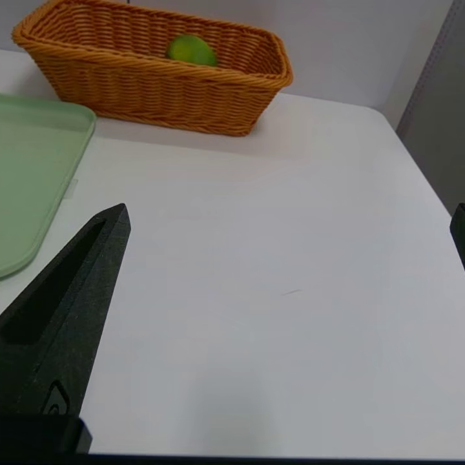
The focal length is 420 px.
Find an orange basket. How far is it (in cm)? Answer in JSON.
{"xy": [158, 97], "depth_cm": 46.3}
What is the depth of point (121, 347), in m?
0.268
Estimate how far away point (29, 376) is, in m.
0.066
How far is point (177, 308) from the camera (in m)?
0.300
